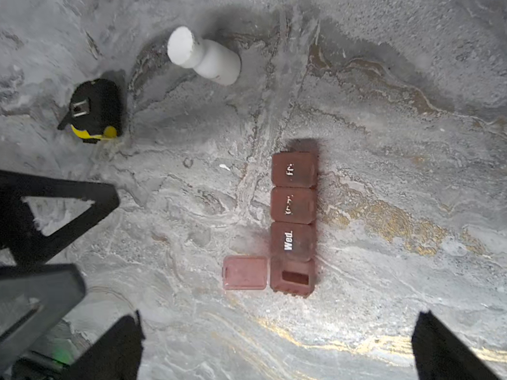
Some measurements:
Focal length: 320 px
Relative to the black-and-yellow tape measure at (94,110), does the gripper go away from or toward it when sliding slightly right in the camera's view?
away from
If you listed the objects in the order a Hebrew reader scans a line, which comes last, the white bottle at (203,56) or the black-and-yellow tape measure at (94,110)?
the black-and-yellow tape measure
